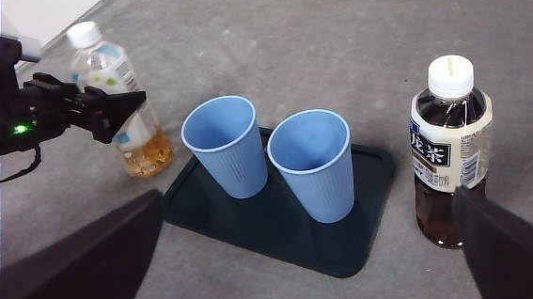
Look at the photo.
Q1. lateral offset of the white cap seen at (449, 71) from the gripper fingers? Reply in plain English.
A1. The lateral offset of the white cap seen at (449, 71) from the gripper fingertips is 9.9 cm to the right.

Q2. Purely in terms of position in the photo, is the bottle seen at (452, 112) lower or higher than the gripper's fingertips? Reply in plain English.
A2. In the photo, the bottle seen at (452, 112) appears higher than the gripper's fingertips.

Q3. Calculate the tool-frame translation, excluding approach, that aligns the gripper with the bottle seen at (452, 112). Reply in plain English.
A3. The alignment correction needed for the bottle seen at (452, 112) in the gripper's frame is 10.3 cm to the right and 4.8 cm down.

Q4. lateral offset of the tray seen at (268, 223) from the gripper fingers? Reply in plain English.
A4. The lateral offset of the tray seen at (268, 223) from the gripper fingertips is 4.5 cm to the left.

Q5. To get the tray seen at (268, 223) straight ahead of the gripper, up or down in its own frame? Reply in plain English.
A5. For pointing at the tray seen at (268, 223), the required vertical shift in the gripper's own frame is down.

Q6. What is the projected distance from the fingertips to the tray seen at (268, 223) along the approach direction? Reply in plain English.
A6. Measured along the approach axis, the fingertips are short of the tray seen at (268, 223) by 29.0 cm.

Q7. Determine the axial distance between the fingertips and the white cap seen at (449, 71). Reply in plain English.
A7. The approach-axis offset between the TCP and the white cap seen at (449, 71) is 18.2 cm.

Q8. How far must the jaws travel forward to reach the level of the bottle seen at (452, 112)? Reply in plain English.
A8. The remaining forward travel before the fingers are even with the bottle seen at (452, 112) is 17.8 cm.

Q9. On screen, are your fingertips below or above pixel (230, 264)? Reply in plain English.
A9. In the picture, the fingertips are above pixel (230, 264).

